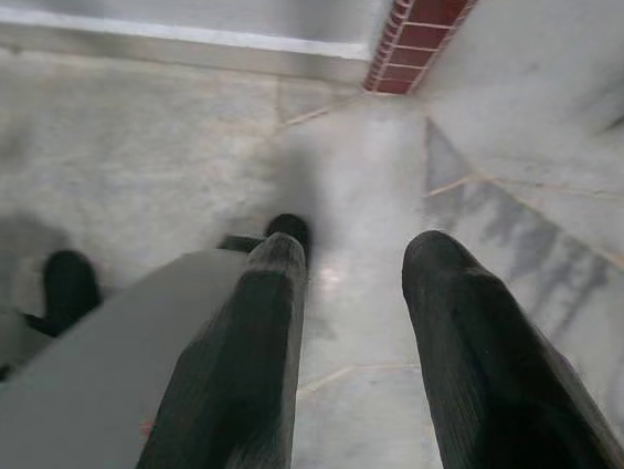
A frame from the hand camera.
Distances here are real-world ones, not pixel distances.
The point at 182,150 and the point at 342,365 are 37.8 centimetres apart.
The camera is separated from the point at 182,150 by 63.6 centimetres.
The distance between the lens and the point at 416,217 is 63.8 centimetres.
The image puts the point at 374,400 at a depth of 63.9 centimetres.
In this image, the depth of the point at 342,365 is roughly 63.9 centimetres.
